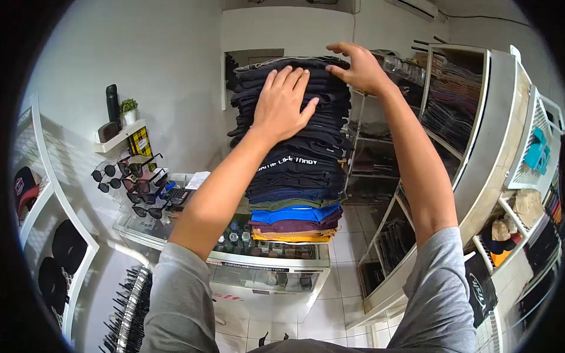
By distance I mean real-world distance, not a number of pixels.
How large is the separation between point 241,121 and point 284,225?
31.3cm

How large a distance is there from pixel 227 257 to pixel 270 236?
16.2 centimetres

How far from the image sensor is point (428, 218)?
19.9 centimetres

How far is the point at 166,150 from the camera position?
1.07 m

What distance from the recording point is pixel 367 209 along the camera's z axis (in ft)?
7.41

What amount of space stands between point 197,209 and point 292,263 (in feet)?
1.34

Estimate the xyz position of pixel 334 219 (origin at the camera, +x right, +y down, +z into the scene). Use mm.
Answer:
(152, 126, 517)

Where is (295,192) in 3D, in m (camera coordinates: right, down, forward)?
(0.035, 0.043, 0.484)

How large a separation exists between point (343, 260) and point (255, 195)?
5.072ft

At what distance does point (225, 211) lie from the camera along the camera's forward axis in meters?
0.27

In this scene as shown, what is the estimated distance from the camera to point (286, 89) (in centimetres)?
29.9

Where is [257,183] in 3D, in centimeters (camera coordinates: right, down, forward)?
(-6.3, 1.9, 45.7)

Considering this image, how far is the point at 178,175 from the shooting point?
0.93m

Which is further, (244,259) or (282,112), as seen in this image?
(244,259)

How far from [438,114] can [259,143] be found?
34.39 inches

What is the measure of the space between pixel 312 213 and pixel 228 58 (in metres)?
2.10

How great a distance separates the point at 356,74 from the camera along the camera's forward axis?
0.28m

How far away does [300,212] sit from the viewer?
51.5cm

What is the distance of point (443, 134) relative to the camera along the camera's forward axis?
1.846 feet
